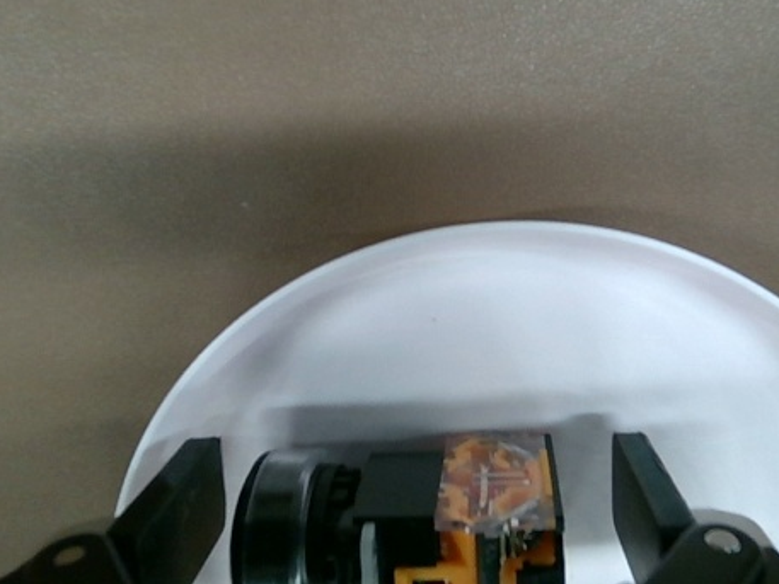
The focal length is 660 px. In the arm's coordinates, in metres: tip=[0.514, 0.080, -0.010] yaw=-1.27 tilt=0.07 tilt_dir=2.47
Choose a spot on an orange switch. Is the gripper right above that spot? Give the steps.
Orange switch: pixel (457, 528)
Going straight down, the gripper lands at: (417, 446)
Error right in the image ≈ 0.013 m
Error up in the image ≈ 0.003 m
Image right, in the arm's axes = (cos(yaw), sin(yaw)) = (cos(-1.27), sin(-1.27)) = (0.296, -0.955)
Image up, in the arm's axes = (-sin(yaw), cos(yaw)) = (0.955, 0.296)
Move = error right · image right + error up · image up = 0.013 · (0.296, -0.955) + 0.003 · (0.955, 0.296) = (0.007, -0.012) m
Target = tip + move = (0.514, 0.080) + (0.007, -0.012) = (0.521, 0.068) m
Length of the move = √(0.007² + (-0.012)²) = 0.014 m
Lined up (within 0.02 m)? 0.014 < 0.02, so yes
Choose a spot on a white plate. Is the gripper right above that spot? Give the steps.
White plate: pixel (559, 322)
Going straight down, the gripper lands at: (417, 446)
Error right in the image ≈ 0.034 m
Error up in the image ≈ 0.035 m
Image right, in the arm's axes = (cos(yaw), sin(yaw)) = (cos(-1.27), sin(-1.27)) = (0.296, -0.955)
Image up, in the arm's axes = (-sin(yaw), cos(yaw)) = (0.955, 0.296)
Move = error right · image right + error up · image up = 0.034 · (0.296, -0.955) + 0.035 · (0.955, 0.296) = (0.043, -0.022) m
Target = tip + move = (0.514, 0.080) + (0.043, -0.022) = (0.557, 0.058) m
Length of the move = √(0.043² + (-0.022)²) = 0.048 m
Lined up (within 0.02 m)? 0.048 ≥ 0.02, so no
